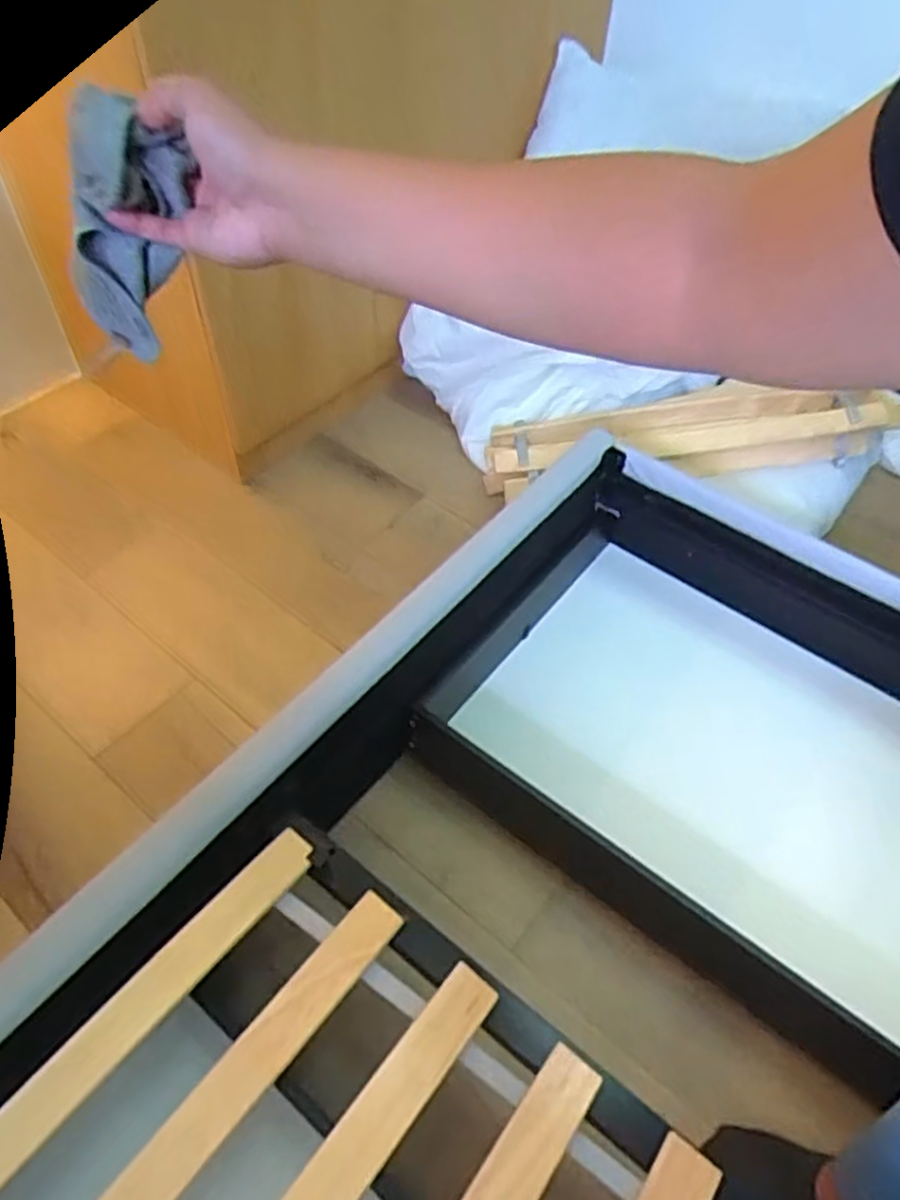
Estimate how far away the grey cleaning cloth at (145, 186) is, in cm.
44.0
